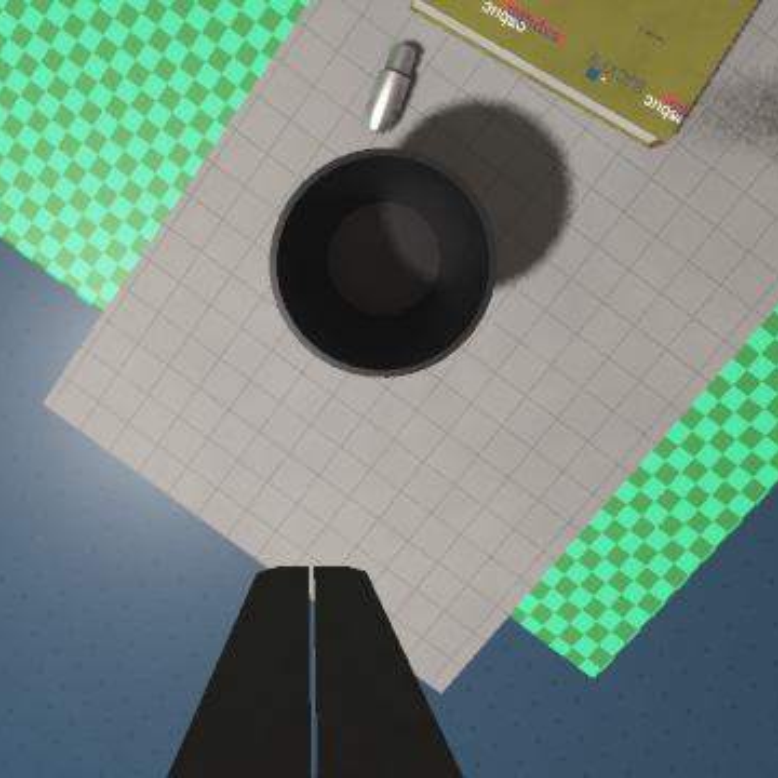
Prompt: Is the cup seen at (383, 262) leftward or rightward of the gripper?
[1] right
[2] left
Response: [1]

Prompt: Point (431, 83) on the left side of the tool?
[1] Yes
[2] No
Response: [2]

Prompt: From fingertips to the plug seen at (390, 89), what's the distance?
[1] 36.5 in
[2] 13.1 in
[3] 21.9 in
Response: [2]

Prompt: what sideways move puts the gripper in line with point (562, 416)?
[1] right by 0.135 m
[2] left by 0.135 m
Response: [1]

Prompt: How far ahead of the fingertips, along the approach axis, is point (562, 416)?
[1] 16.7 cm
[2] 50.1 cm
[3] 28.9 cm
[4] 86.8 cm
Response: [3]

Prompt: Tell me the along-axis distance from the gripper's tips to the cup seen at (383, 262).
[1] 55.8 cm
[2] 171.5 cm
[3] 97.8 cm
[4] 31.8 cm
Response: [4]

